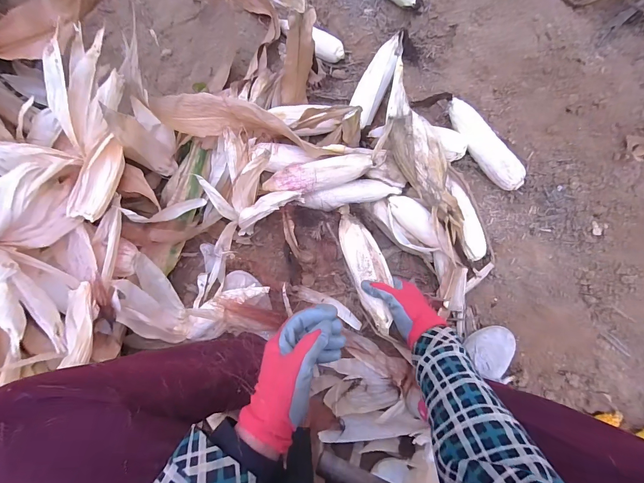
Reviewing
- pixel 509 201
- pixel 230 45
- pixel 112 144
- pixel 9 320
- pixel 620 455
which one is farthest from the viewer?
pixel 230 45

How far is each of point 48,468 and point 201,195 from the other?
515 millimetres

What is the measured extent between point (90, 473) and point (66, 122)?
0.51m

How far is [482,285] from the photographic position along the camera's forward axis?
2.163 feet

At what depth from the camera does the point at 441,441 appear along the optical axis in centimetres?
36.5

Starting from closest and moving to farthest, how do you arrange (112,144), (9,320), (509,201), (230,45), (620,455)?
(620,455), (9,320), (112,144), (509,201), (230,45)

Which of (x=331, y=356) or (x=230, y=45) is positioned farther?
(x=230, y=45)

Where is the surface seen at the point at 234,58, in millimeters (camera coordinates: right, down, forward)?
(-220, -463, 817)

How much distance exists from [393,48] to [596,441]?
27.94 inches

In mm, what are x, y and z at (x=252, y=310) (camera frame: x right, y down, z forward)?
(-128, 127, 592)

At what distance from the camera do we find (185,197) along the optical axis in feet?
2.27

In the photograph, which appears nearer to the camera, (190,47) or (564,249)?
(564,249)

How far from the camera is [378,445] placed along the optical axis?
0.60 metres

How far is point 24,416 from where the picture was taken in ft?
0.95

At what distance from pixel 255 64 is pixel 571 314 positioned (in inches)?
33.35

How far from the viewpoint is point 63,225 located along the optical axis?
21.02 inches

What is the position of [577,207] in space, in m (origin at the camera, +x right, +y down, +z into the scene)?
(0.473, -0.063, 0.597)

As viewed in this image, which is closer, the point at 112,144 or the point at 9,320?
the point at 9,320

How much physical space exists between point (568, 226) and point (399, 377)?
427mm

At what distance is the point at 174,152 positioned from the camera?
0.71m

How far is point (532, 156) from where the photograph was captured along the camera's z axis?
0.62 meters

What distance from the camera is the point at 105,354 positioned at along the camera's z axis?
528mm

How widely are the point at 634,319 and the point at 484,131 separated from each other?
1.401 ft
